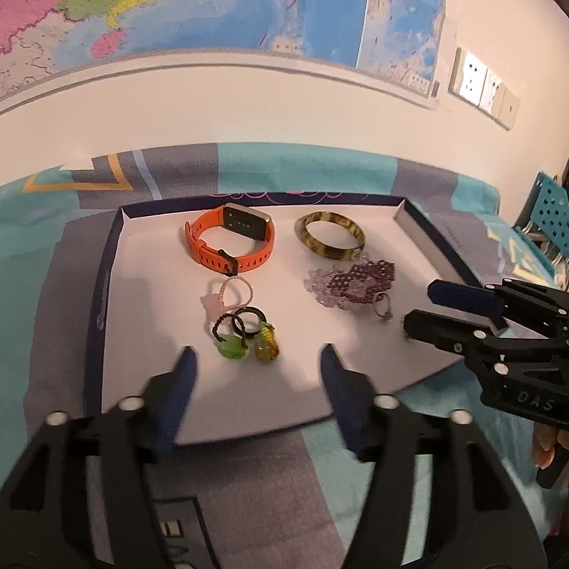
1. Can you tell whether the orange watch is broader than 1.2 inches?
Yes.
